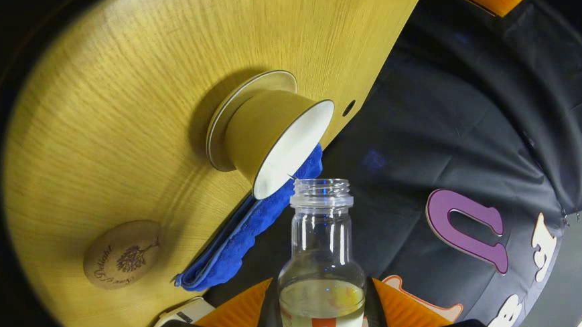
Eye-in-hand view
Q1. Guess how far the point at (x=475, y=175) is from the lens. Report lengths in inches.
A1. 19.4 in.

Q2. Could you check which is nearer to the camera, the point at (x=297, y=241) or the point at (x=398, y=107)?
A2. The point at (x=297, y=241).

Q3. Roughly how far is the point at (x=398, y=107) from the point at (x=475, y=150) in the actual scene (inches)?
A3. 12.0 in.

Q4. Say the depth of the point at (x=477, y=165). Report lengths in inches.
A4. 19.4 in.

